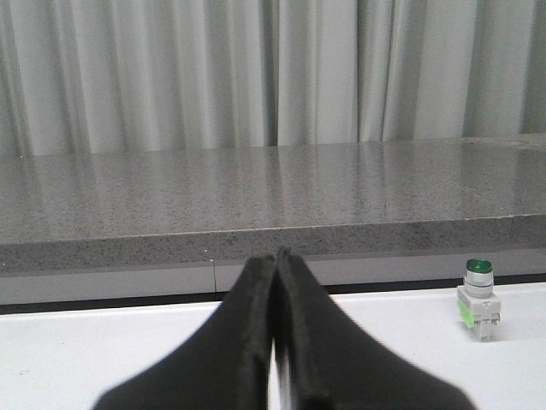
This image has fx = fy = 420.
> Find the distance between the point at 268,301 and the point at 254,19. Answer in cm. Round it. Write numbers in words.
One hundred three centimetres.
> How distant is the point at 70,278 from the point at 317,86? Answer in cm. Round it. Write numbers in words.
Seventy-seven centimetres.
> Looking at this photo, what's the depth of the point at 70,278? Answer in cm. Round it. Write numbers in words.
Fifty-three centimetres.
